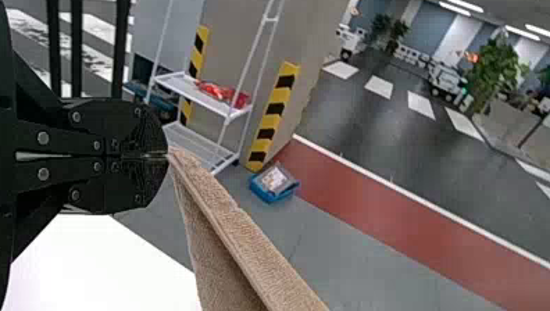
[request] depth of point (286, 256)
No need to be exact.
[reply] Approx. 1.6m
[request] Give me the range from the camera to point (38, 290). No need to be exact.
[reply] Approx. 0.3m
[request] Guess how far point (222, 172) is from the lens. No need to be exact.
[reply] Approx. 2.0m
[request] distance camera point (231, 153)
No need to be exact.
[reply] Approx. 2.1m
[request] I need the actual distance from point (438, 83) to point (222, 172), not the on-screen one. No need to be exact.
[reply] Approx. 8.0m
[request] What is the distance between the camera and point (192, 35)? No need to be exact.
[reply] Approx. 2.0m
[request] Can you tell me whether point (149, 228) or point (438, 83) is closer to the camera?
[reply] Point (149, 228)
